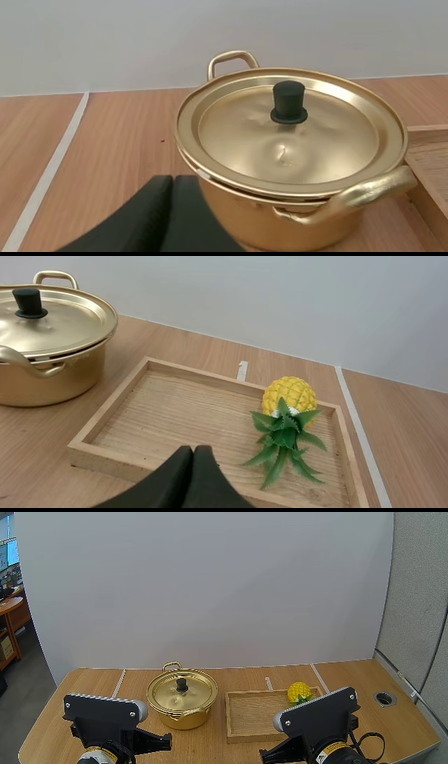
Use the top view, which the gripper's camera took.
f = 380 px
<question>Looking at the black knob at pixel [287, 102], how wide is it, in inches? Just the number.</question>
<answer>0.8</answer>
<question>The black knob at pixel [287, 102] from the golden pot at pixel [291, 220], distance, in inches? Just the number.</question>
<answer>3.3</answer>
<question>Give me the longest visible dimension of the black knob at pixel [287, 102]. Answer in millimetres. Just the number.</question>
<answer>32</answer>
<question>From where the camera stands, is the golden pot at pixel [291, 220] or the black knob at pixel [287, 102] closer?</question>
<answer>golden pot</answer>
